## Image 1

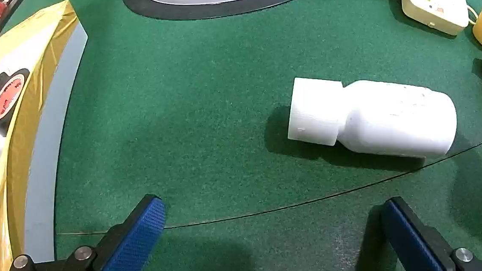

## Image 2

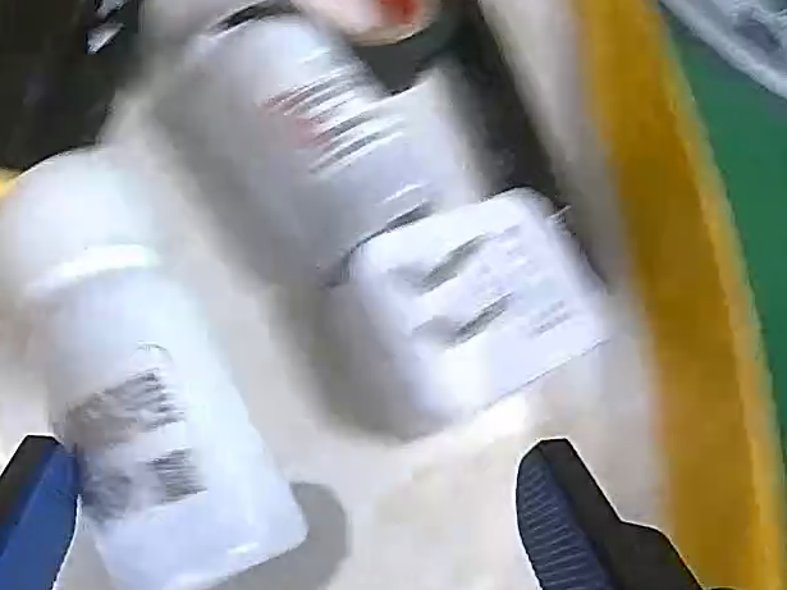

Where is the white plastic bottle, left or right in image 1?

Right

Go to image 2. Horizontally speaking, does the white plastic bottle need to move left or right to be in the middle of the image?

Right

